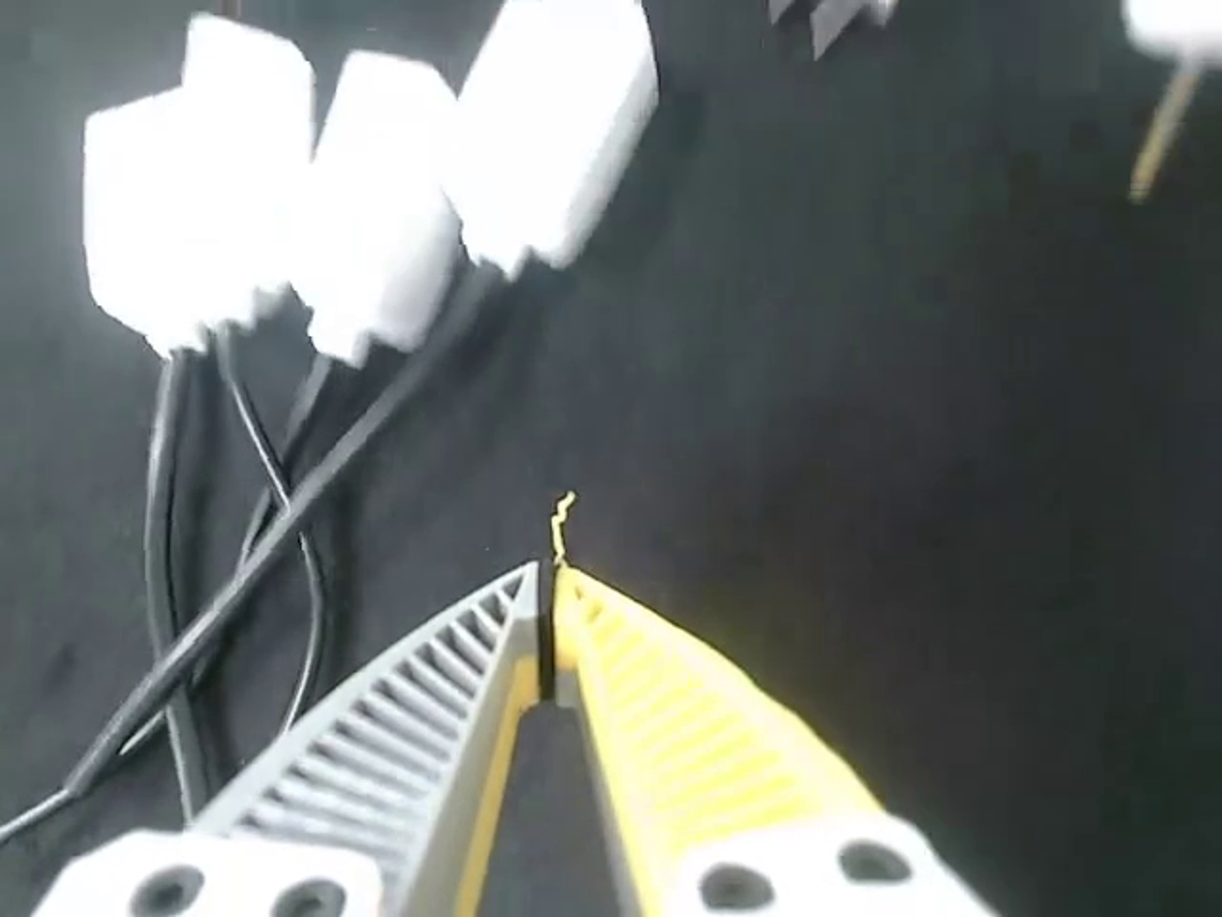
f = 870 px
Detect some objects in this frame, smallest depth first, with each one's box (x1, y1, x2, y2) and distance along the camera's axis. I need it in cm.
- gray plastic part: [193, 564, 538, 917], 8.8 cm
- white plug adapter: [290, 52, 458, 365], 17.2 cm
- white plug adapter: [445, 0, 659, 279], 17.8 cm
- white plug adapter: [181, 13, 315, 327], 18.4 cm
- white plug adapter: [84, 90, 246, 355], 19.1 cm

